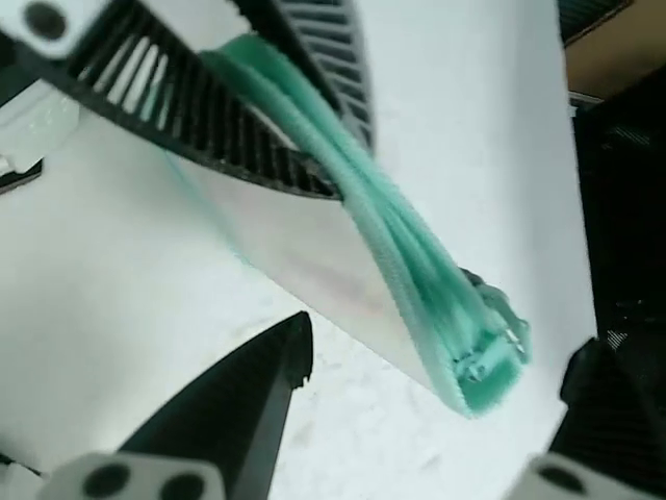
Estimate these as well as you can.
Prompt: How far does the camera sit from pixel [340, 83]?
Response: about 12.2 centimeters

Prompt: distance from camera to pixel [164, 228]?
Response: about 30.6 centimeters

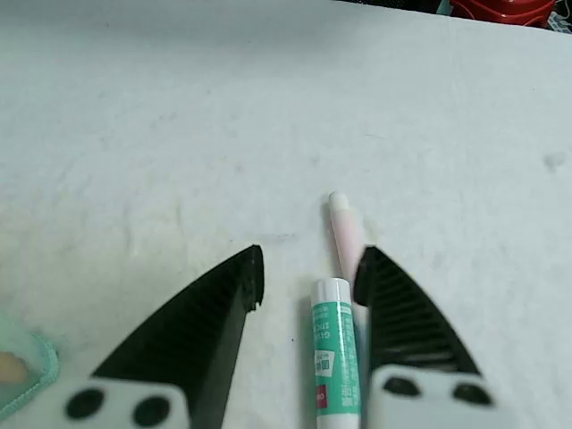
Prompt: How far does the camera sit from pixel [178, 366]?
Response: about 8.5 centimeters

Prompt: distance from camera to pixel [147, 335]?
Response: about 9.2 centimeters

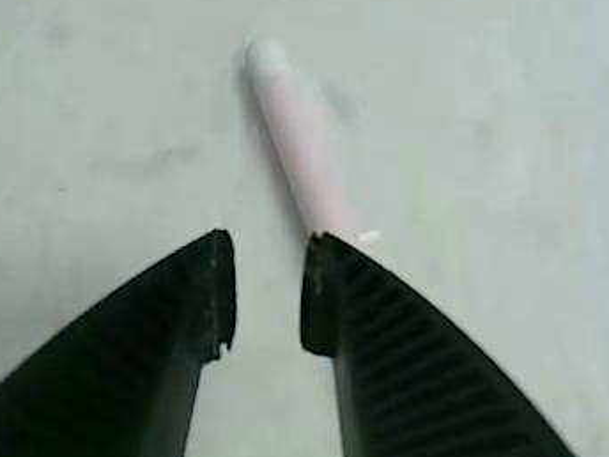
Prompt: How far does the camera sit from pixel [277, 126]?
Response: about 29.0 centimeters

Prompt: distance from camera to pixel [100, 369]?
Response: about 10.6 centimeters

